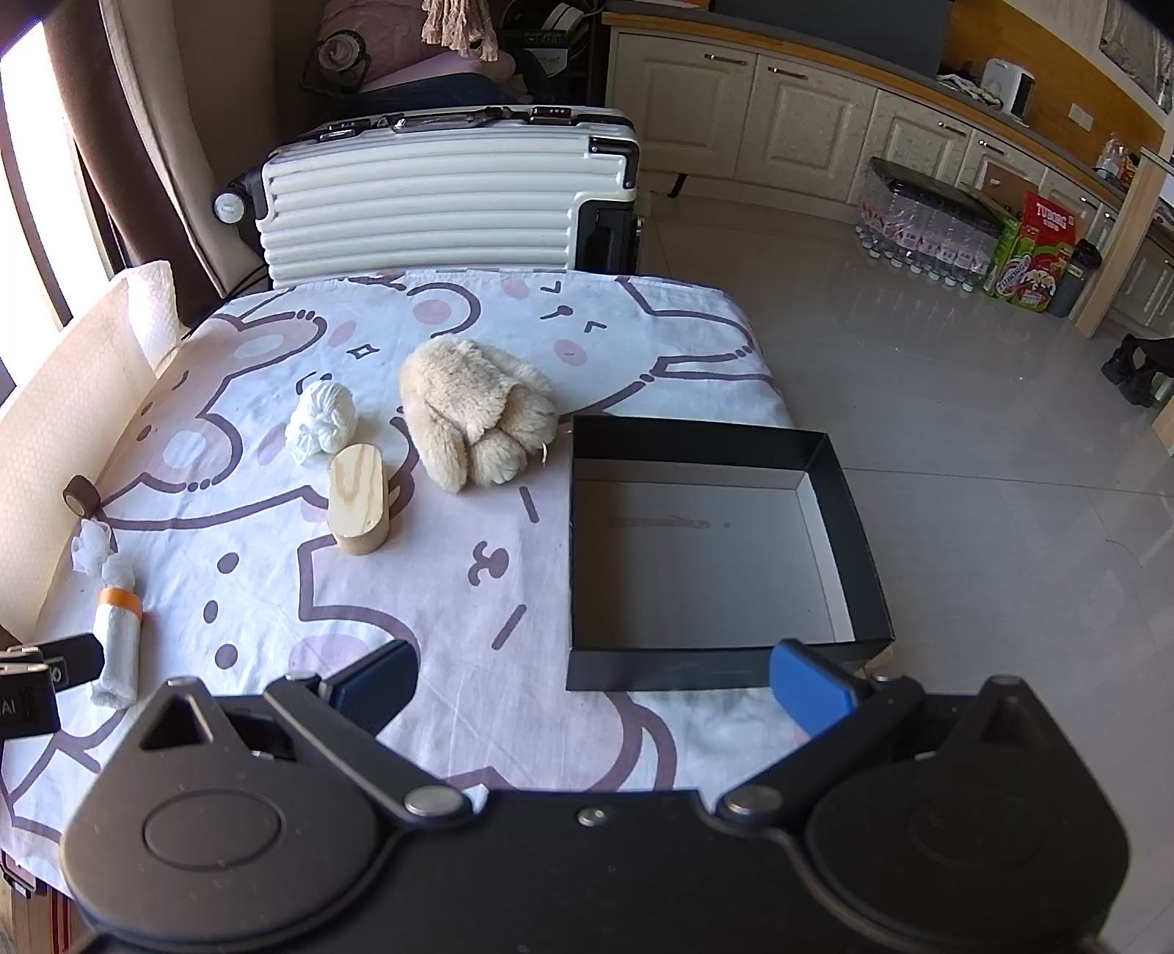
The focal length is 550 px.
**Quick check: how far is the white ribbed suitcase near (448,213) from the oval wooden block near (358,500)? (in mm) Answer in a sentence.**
Measured point to point, the white ribbed suitcase and the oval wooden block are 395 mm apart.

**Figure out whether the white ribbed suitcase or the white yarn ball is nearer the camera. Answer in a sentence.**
Of the white yarn ball and the white ribbed suitcase, the camera is closer to the white yarn ball.

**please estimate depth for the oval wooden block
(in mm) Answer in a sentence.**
Seen from the camera, the oval wooden block lies at a depth of 387 mm.

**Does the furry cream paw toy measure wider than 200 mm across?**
No.

